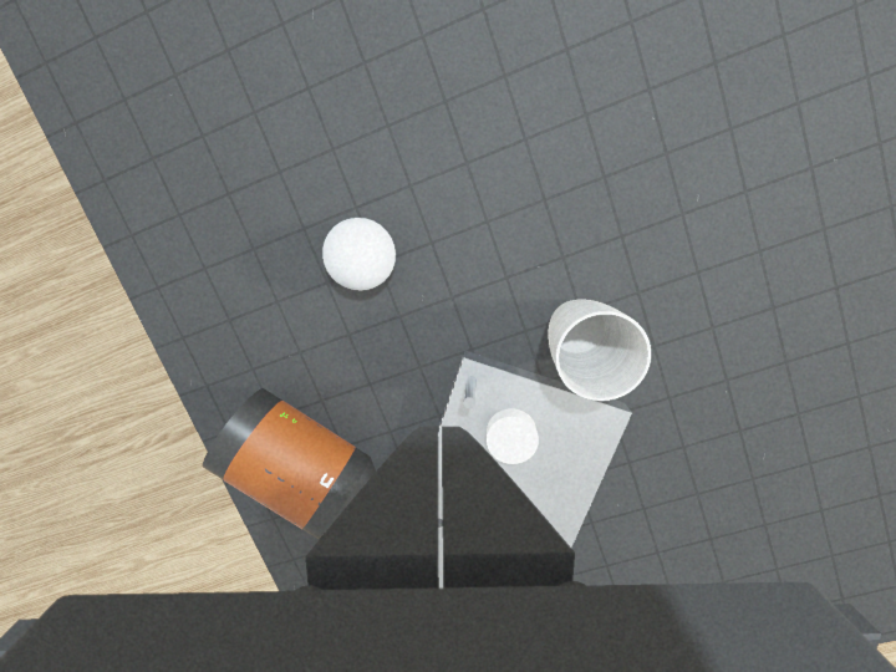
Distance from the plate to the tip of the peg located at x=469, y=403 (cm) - 3.8 cm
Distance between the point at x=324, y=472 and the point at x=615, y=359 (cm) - 18.6 cm
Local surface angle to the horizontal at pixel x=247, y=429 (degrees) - 39 degrees
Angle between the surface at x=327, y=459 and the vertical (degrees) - 30 degrees
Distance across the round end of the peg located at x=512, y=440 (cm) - 3.2 cm
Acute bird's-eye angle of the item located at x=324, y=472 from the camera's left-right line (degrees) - 34 degrees
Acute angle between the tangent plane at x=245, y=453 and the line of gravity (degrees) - 73 degrees
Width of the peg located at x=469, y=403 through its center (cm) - 0.7 cm
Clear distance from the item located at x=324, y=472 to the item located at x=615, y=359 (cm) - 13.6 cm
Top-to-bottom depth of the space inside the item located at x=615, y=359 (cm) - 6.8 cm
